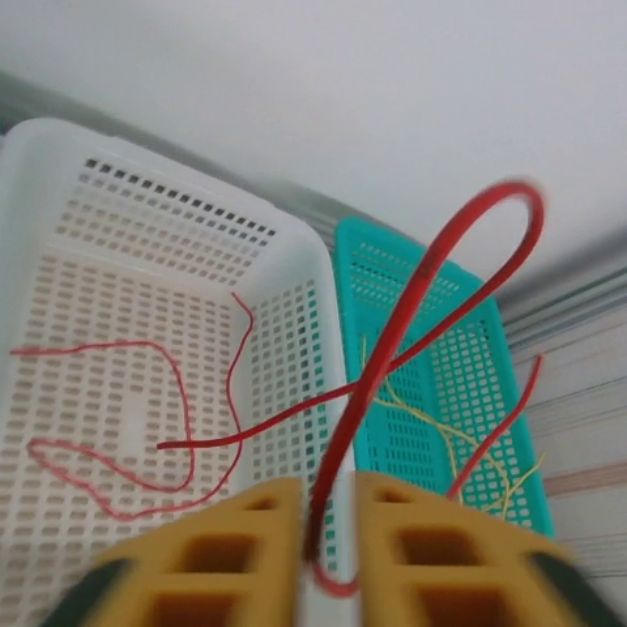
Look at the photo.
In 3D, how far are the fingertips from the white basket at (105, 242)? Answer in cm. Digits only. 39
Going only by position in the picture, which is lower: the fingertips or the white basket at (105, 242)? the fingertips
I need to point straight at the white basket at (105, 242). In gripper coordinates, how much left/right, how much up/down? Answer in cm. 18 to the left and 6 down
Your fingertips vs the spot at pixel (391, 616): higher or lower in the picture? higher
